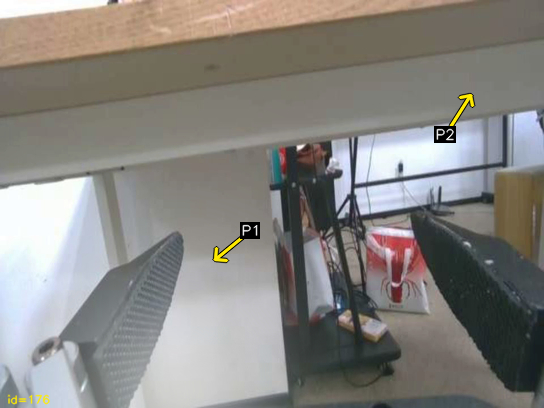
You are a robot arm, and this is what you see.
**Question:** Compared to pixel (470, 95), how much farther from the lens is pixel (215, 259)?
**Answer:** 59.5 centimetres.

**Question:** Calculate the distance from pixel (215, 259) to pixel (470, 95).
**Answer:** 73.3 centimetres.

